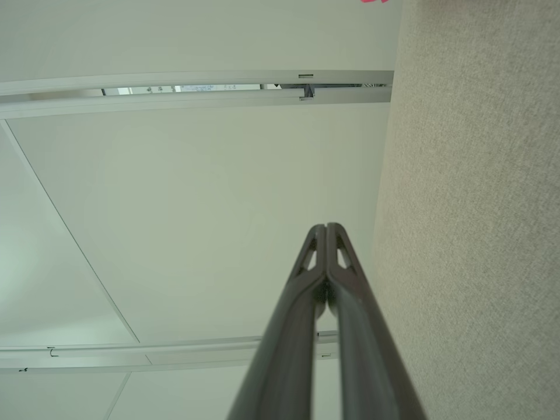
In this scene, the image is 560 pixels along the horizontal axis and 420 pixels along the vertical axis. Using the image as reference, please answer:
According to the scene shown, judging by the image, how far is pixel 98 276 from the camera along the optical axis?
3.472 feet

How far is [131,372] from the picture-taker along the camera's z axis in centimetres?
128.0

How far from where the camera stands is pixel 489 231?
0.18 m

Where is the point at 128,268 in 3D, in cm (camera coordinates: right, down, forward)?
(-50.8, 19.6, 103.1)

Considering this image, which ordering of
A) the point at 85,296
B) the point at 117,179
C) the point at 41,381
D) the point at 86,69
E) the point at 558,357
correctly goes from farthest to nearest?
the point at 41,381
the point at 85,296
the point at 117,179
the point at 86,69
the point at 558,357

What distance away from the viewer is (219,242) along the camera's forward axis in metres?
0.96

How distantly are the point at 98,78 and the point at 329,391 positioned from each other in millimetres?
1173

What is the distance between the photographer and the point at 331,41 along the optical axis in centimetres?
63.6

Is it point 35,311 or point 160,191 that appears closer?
point 160,191

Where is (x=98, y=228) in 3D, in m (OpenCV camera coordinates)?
(-0.554, 0.058, 0.946)

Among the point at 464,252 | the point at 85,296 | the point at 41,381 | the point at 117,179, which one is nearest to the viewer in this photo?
the point at 464,252

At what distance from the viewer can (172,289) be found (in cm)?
108.5

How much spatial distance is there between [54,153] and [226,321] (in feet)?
2.61

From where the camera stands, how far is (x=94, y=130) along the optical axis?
2.556 ft

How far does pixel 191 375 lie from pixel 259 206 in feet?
2.70

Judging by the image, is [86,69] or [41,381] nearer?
[86,69]

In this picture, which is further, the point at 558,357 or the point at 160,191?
the point at 160,191

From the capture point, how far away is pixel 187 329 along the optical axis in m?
1.21

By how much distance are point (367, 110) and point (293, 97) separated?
0.19 metres

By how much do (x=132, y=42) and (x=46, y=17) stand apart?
181 mm

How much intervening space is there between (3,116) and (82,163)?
0.20m

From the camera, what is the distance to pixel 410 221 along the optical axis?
316mm

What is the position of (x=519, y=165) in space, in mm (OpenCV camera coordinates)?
(140, -26, 150)
